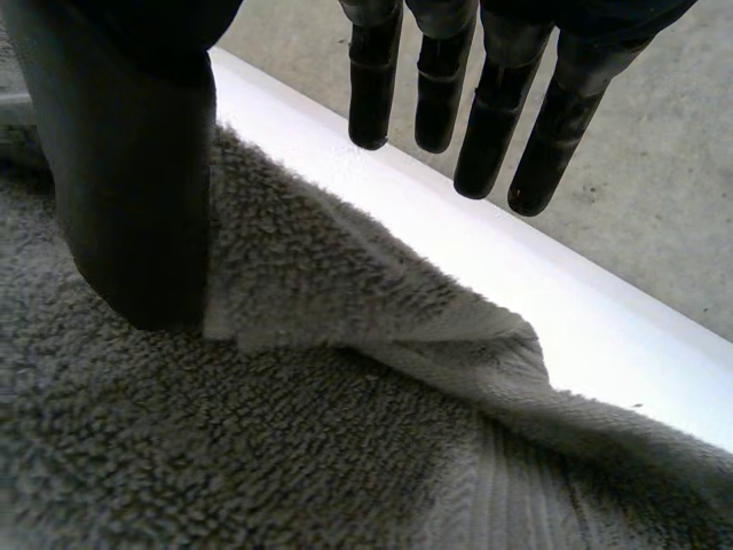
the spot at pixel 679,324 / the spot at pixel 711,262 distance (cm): 8.5
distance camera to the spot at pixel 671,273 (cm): 54.5
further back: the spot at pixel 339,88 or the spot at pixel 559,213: spot at pixel 339,88
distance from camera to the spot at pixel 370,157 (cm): 58.8
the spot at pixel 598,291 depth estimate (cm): 50.9
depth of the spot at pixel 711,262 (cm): 52.4
